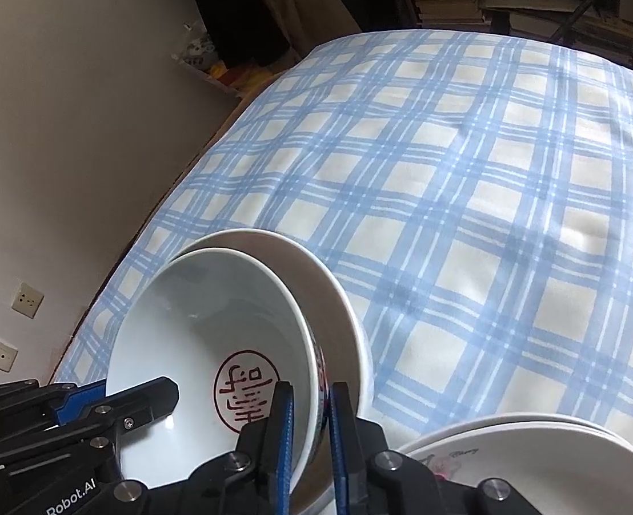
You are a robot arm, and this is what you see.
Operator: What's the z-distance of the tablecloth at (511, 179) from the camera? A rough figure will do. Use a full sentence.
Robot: The tablecloth at (511, 179) has a depth from the camera of 20 centimetres.
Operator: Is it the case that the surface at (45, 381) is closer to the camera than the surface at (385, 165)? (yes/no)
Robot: No
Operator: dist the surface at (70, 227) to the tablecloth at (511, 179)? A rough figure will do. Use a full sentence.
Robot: Going straight from the surface at (70, 227) to the tablecloth at (511, 179) covers 109 centimetres.
